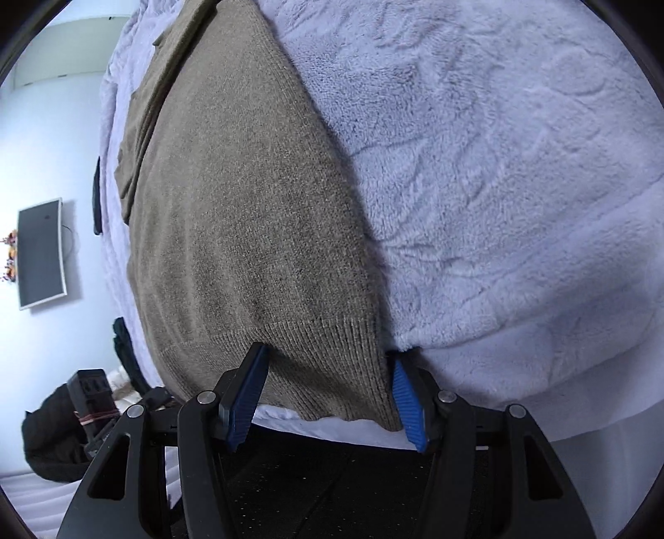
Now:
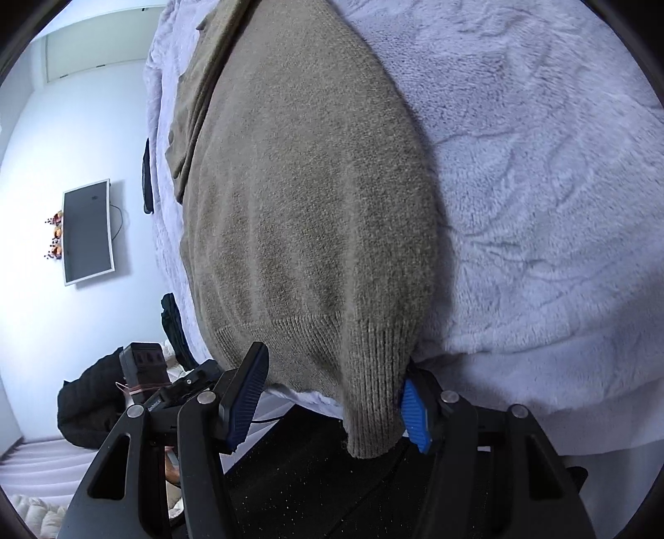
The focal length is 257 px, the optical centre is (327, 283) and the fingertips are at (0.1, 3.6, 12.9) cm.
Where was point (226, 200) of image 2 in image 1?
[166, 220]
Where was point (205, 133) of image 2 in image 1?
[150, 153]
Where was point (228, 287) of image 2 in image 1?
[168, 306]
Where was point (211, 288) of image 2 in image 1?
[154, 308]
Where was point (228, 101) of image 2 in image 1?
[171, 121]
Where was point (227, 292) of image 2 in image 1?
[168, 311]
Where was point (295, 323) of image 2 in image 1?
[231, 337]
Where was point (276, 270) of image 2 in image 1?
[210, 286]
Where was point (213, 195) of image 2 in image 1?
[155, 216]
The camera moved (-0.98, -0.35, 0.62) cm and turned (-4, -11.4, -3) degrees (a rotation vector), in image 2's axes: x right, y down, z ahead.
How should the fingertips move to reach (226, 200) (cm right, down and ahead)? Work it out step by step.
Match in image 1: (166, 220)
Lens distortion: too large to triangulate
Depth by eye ≈ 17.5 cm
Right of the camera ≈ -7.6 cm
Down from the camera ≈ -6.3 cm
Offset = (right, down, depth) - fingertips = (-7.6, -6.3, 17.5) - (0.1, 3.6, 12.9) = (-7.7, -9.9, 4.6) cm
Between the fingers? no
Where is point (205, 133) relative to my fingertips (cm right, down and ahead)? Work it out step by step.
Match in image 1: (150, 153)
Lens distortion: too large to triangulate
Depth by eye ≈ 22.7 cm
Right of the camera ≈ -13.7 cm
Down from the camera ≈ -16.8 cm
Offset = (right, down, depth) - fingertips = (-13.7, -16.8, 22.7) - (0.1, 3.6, 12.9) = (-13.8, -20.4, 9.8) cm
Between the fingers? no
